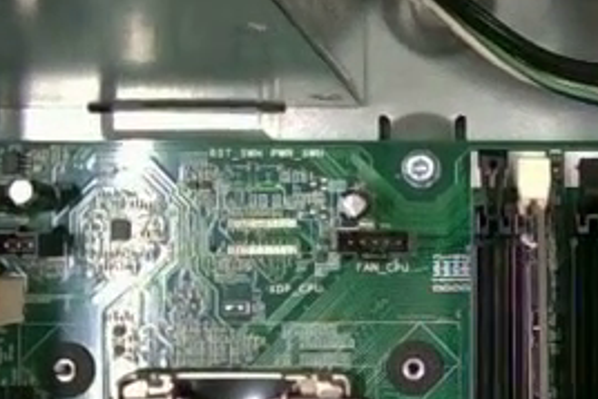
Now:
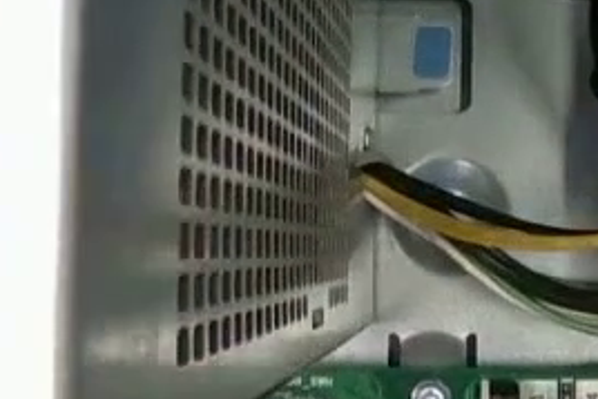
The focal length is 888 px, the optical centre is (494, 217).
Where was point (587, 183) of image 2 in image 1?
out of view
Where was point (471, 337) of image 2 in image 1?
[461, 119]
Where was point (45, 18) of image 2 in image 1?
out of view
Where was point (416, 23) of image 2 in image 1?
out of view
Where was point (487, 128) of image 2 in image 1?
out of view
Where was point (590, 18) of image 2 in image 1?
out of view
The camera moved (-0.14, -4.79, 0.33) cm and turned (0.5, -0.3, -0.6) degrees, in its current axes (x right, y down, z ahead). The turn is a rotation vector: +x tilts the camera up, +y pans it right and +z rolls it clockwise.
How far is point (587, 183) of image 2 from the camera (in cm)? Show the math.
In image 1: out of view, so can't triangulate
Depth by eye ≈ 20.3 cm
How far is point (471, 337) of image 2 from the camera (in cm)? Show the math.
In image 1: (461, 119)
Lens distortion: small
Without the rotation = (461, 119) rotated by (-0.5, 0.3, 0.6) degrees = (467, 127)
Shift in y = 127 - 337 = -210 px
Pixels from centre = 127 - 217 = -90 px
Depth = (focal length · move down - pixels from centre · move ahead) / shift = (888 · (-4.79) - (-90) · 0.33) / (-210) = (-4253.52 - (-29.7)) / (-210) = -4223.82 / (-210) = 20.1 cm
